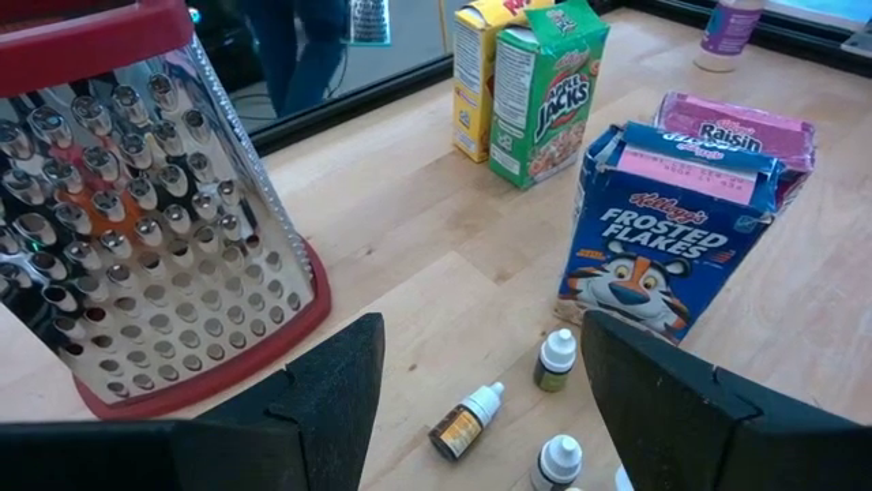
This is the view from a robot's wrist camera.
The small bottle seen at 465,422 has a width of 0.018 m.
A ruler laid along the small bottle seen at 465,422 would read about 0.049 m.
The segment joining the grater seen at 165,287 and the blue carton seen at 676,209 has a length of 0.240 m.
Of the two, the blue carton and the small bottle seen at 465,422, the one nearest the camera is the blue carton.
